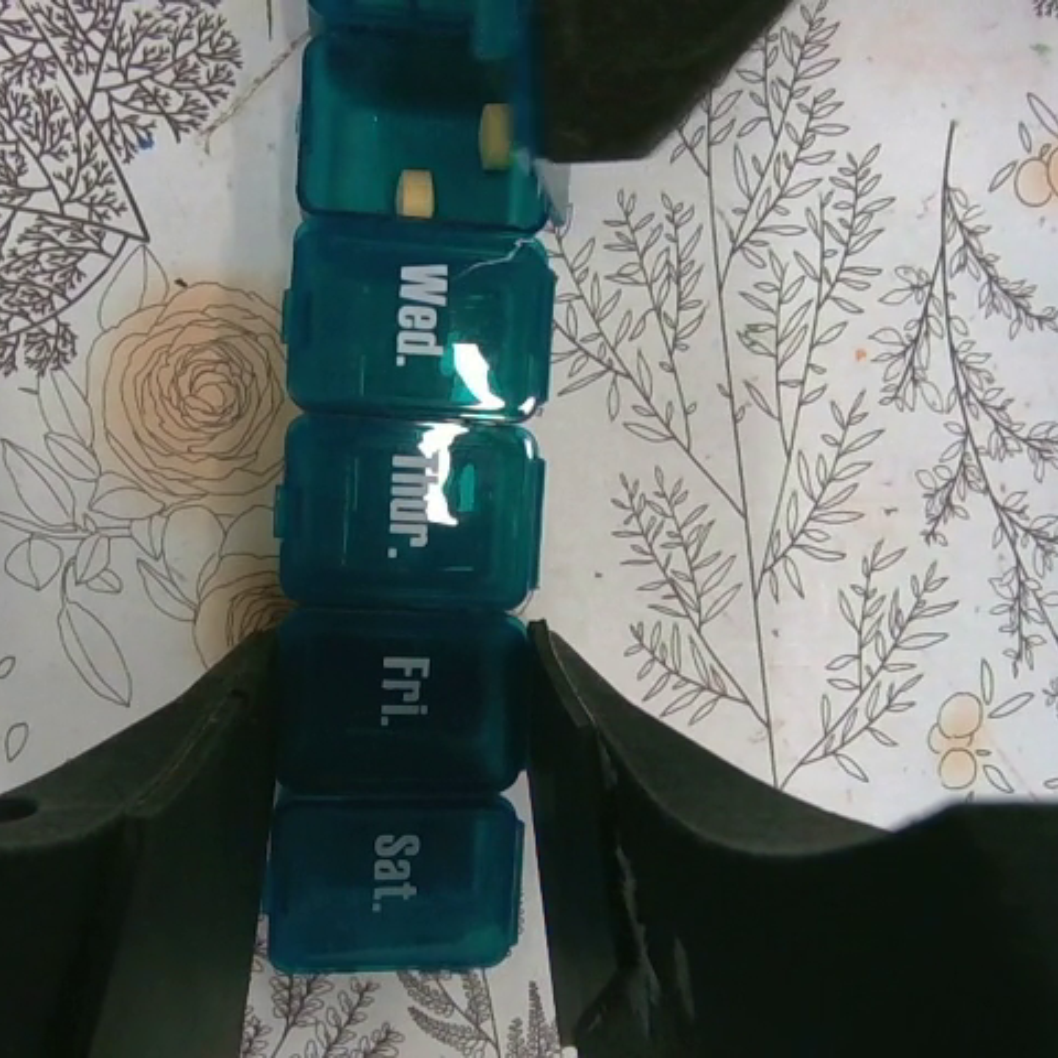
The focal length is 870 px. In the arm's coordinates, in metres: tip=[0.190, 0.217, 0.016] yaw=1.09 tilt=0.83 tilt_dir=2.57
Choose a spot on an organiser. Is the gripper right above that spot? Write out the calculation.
Organiser: pixel (406, 497)
Spot straight below the gripper: (404, 650)
Offset right in the image ≈ -0.001 m
Offset up in the image ≈ 0.026 m
Image right, in the arm's axes = (cos(yaw), sin(yaw)) = (cos(1.09), sin(1.09)) = (0.462, 0.887)
Image up, in the arm's axes = (-sin(yaw), cos(yaw)) = (-0.887, 0.462)
Move = offset right × image right + offset up × image up = -0.001 × (0.462, 0.887) + 0.026 × (-0.887, 0.462) = (-0.024, 0.011) m
Target = tip + move = (0.190, 0.217) + (-0.024, 0.011) = (0.166, 0.228) m
Distance to move = √((-0.024)² + 0.011²) = 0.026 m
Lined up (within 0.02 m)? 0.026 ≥ 0.02, so no
